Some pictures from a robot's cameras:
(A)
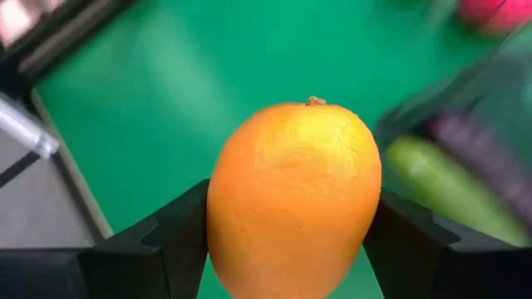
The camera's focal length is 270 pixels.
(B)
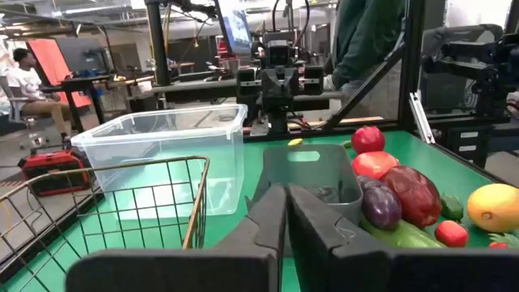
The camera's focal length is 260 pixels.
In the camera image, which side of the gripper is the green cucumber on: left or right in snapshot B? Right
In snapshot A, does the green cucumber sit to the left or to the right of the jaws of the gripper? Right
